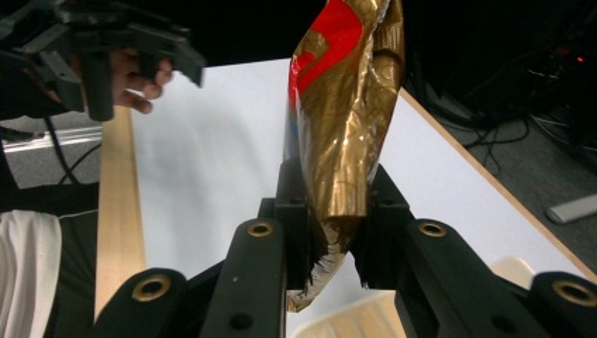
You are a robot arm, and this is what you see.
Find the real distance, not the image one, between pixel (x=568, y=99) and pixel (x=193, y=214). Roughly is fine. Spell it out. two hundred fifteen centimetres
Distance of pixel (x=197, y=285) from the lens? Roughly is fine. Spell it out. six centimetres
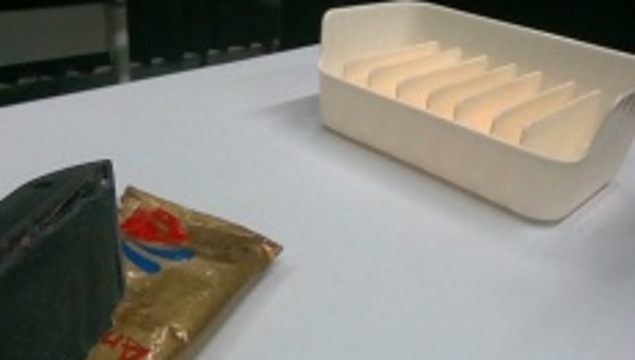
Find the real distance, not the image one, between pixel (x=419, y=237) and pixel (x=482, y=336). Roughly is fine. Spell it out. nine centimetres
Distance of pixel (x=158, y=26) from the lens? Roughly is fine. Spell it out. two hundred fifty-eight centimetres
